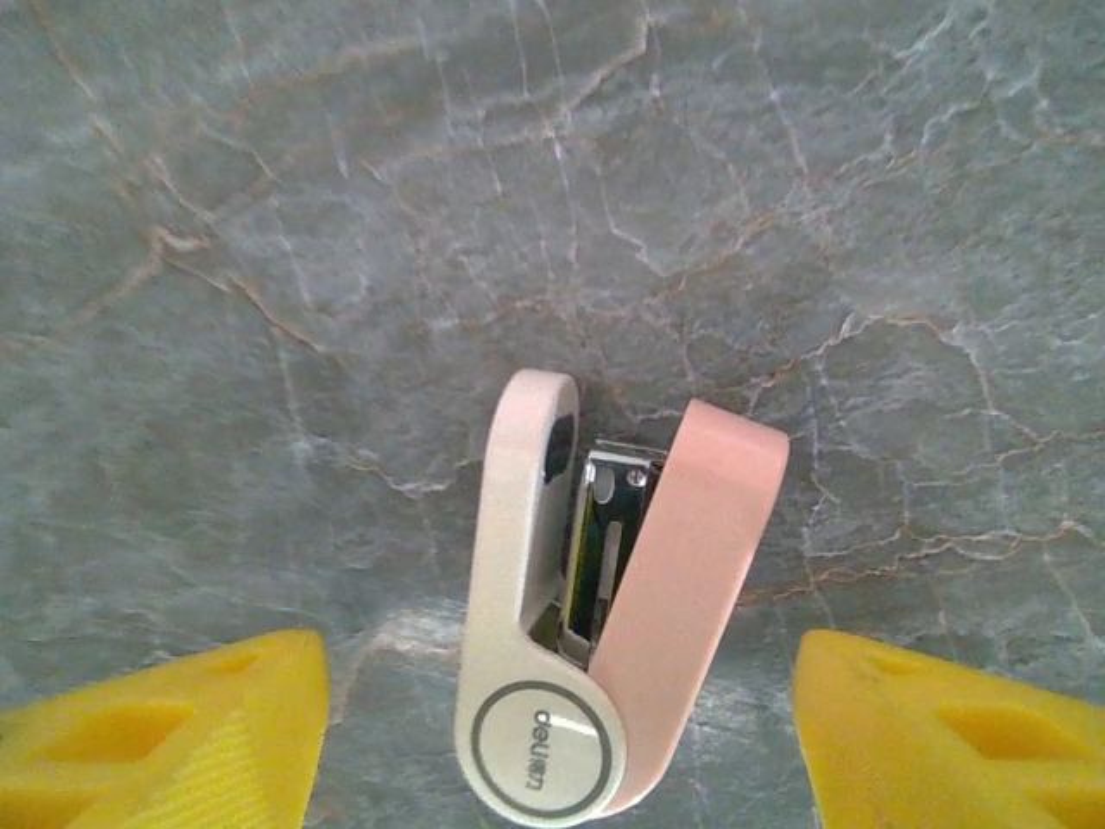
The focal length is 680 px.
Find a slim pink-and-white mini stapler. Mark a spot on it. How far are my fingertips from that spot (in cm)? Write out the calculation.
Where the fingertips would meet: at (562, 662), depth: about 9.3 cm
Slim pink-and-white mini stapler: at (605, 591), depth: about 10.4 cm
Ahead = object depth - fingertip depth = 10.4 - 9.3 = 1.1 cm
Right of the fingertips: about 0.7 cm
Down from the fingertips: about -0.7 cm
Straight-line distance = sqrt(ahead^2 + right^2 + down^2) = sqrt(1.1^2 + 0.7^2 + (-0.7)^2) = 1.5 cm
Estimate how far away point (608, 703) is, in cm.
9.5
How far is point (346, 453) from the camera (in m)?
0.133
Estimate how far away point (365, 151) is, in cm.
12.6
